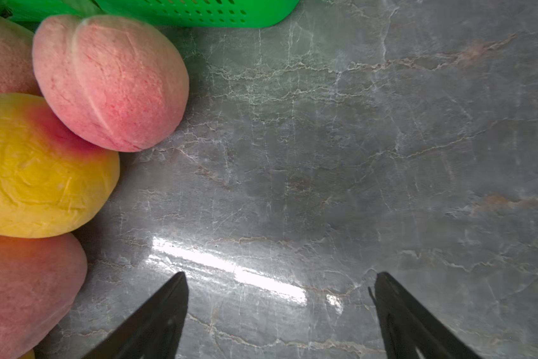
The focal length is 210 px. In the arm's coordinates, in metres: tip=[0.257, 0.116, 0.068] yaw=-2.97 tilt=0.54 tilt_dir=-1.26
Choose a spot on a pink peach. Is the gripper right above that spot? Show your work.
Pink peach: at (108, 83)
Going straight down, the gripper lands at: (286, 244)
Error right in the image ≈ -0.086 m
Error up in the image ≈ 0.088 m
Image right, in the arm's axes = (cos(yaw), sin(yaw)) = (cos(-2.97), sin(-2.97)) = (-0.985, -0.171)
Image up, in the arm's axes = (-sin(yaw), cos(yaw)) = (0.171, -0.985)
Move = error right × image right + error up × image up = -0.086 × (-0.985, -0.171) + 0.088 × (0.171, -0.985) = (0.100, -0.072) m
Target = tip + move = (0.257, 0.116) + (0.100, -0.072) = (0.357, 0.044) m
Length of the move = √(0.100² + (-0.072)²) = 0.123 m
Lined up (within 0.02 m)? 0.123 ≥ 0.02, so no
